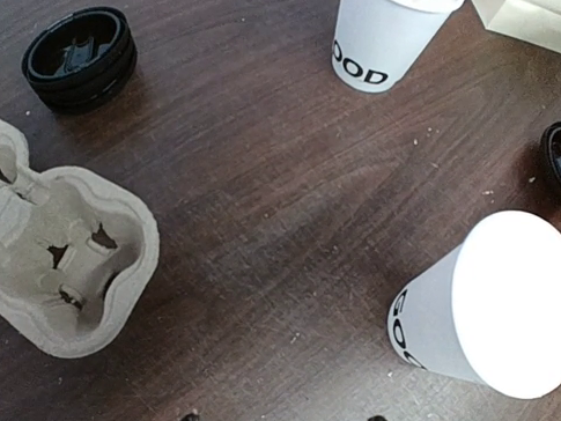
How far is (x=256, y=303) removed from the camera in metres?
0.246

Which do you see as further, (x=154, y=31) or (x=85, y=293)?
(x=154, y=31)

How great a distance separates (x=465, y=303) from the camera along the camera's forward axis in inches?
5.79

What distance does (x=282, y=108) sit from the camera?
11.89 inches

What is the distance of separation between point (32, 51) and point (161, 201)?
0.546 ft

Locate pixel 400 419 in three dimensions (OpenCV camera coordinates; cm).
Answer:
(8.1, 13.9, 22.7)

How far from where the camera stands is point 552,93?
0.360 metres

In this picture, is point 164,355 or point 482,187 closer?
point 164,355

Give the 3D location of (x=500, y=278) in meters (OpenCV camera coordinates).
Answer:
(0.097, 0.029, 0.152)

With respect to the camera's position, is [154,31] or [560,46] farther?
[560,46]

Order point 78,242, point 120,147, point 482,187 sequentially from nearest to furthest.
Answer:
point 78,242
point 120,147
point 482,187

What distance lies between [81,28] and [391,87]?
0.878ft

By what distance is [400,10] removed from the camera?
8.58 inches

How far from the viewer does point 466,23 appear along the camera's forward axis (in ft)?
1.238

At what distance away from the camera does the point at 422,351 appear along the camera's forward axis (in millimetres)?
191

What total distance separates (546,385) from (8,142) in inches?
13.59

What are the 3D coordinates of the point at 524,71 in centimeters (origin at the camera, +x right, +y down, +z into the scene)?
(27.5, -16.2, 36.5)

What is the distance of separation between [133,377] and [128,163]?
15.0 centimetres

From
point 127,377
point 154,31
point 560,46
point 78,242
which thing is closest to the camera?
point 127,377

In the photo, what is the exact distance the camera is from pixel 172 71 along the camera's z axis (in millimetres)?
305

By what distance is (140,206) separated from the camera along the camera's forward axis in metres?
0.216

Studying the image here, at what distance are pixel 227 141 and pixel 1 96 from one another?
0.219 m

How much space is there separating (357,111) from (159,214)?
17.6 centimetres
